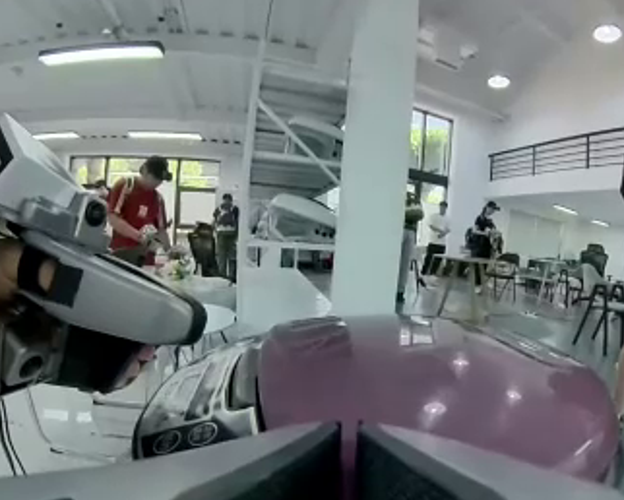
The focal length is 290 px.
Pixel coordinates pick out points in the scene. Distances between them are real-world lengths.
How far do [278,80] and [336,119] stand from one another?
579 mm

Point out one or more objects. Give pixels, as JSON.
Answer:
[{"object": "purple lid", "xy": [452, 390]}]

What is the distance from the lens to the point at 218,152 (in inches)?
225.41

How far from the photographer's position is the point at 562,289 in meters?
3.99

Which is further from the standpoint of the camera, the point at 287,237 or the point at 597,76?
the point at 597,76

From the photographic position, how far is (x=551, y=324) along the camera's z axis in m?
2.79

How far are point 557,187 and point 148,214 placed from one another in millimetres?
7398

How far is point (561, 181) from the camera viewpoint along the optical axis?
507.6cm

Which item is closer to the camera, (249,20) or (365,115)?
(365,115)

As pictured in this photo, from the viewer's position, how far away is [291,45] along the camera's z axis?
2.64 m

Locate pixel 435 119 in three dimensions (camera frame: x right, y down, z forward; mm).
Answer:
(3204, -3591, 7172)

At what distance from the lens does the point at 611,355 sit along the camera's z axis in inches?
66.31

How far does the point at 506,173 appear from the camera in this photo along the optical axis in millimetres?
6518

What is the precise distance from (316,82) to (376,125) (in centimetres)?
45.8

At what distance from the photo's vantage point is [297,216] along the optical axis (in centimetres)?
147.0

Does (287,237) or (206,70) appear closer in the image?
(287,237)

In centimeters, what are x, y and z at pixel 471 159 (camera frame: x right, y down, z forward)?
(410.0, -244.8, 686.6)

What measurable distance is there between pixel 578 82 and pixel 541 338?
6.21m
